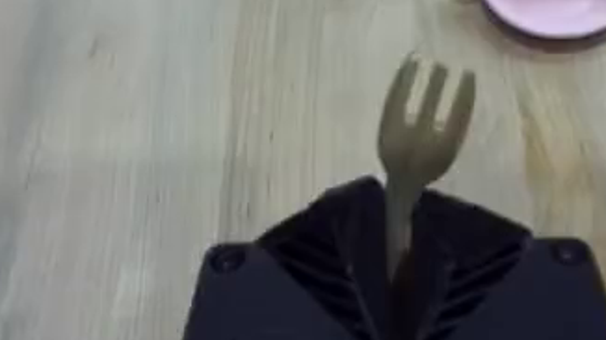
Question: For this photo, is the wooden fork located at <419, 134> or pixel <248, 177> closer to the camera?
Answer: wooden fork located at <419, 134>

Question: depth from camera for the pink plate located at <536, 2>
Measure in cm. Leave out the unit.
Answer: 31.2

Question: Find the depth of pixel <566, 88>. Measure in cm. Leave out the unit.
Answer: 30.2

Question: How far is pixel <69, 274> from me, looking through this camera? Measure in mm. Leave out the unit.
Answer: 316

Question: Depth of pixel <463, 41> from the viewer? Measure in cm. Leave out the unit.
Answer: 32.4

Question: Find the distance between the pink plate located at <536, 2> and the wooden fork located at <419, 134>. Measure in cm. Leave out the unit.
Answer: 15.8

